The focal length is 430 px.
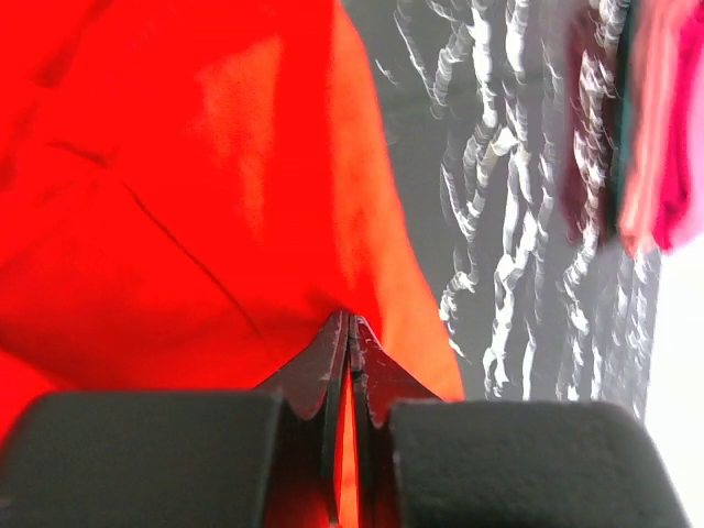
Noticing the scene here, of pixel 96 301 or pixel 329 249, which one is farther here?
pixel 329 249

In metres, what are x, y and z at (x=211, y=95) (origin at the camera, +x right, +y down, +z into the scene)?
(-0.036, -0.044, 0.109)

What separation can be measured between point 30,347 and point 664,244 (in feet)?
1.432

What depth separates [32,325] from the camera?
0.101m

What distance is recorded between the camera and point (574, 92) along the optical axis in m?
0.280

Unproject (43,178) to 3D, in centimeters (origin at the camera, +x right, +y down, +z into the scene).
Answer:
(-7.5, -2.2, 10.2)

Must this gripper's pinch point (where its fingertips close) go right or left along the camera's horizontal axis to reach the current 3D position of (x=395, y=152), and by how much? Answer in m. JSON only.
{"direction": "right", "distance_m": 0.019}

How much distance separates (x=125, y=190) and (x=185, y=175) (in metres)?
0.015

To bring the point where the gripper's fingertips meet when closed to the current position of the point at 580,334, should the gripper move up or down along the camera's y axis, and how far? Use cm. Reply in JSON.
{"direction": "down", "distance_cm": 3.5}

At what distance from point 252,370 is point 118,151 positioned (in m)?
0.073

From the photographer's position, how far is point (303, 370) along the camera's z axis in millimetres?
93

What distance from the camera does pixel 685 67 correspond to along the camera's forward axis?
32.7cm

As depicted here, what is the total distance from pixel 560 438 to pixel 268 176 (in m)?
0.105

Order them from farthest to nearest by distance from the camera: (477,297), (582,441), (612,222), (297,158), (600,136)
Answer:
(612,222) → (600,136) → (477,297) → (297,158) → (582,441)

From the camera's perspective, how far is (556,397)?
1.082ft

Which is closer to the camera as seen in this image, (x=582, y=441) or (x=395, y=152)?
(x=582, y=441)

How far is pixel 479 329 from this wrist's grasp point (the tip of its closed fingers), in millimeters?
117

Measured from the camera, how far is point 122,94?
0.102 meters

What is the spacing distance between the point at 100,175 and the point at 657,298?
0.574m

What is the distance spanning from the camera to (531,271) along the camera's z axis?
10.76 inches

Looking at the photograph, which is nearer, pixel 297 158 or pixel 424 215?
pixel 297 158

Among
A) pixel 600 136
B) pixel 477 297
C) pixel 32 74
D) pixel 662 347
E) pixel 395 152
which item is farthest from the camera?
pixel 662 347

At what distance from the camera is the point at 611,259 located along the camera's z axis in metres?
0.370

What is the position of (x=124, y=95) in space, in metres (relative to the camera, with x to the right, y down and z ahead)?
(-0.055, -0.042, 0.102)

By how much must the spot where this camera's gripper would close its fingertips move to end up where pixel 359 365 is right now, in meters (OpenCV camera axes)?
(0.003, 0.003, -0.053)

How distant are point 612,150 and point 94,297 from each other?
369 mm

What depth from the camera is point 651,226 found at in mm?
364
